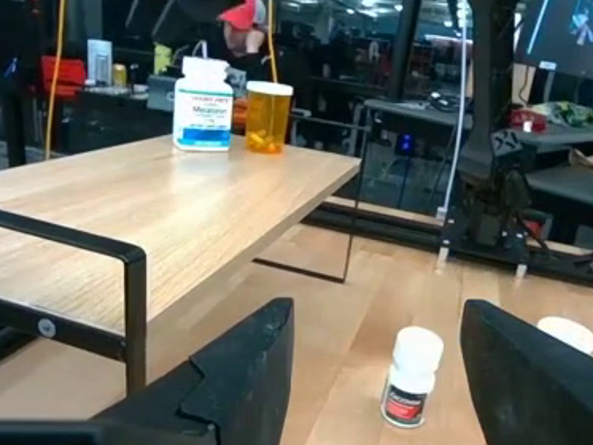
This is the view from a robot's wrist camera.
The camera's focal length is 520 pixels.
Farther one, the spot at pixel x=350, y=13 or the spot at pixel x=172, y=40?
(A) the spot at pixel x=172, y=40
(B) the spot at pixel x=350, y=13
Answer: (B)
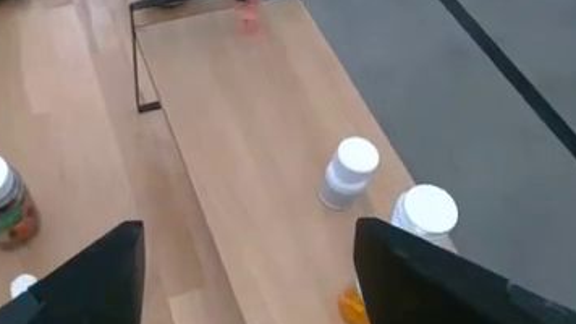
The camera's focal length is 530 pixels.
Farther one, the spot at pixel x=402, y=211 or the spot at pixel x=309, y=28?
(A) the spot at pixel x=309, y=28
(B) the spot at pixel x=402, y=211
Answer: (A)
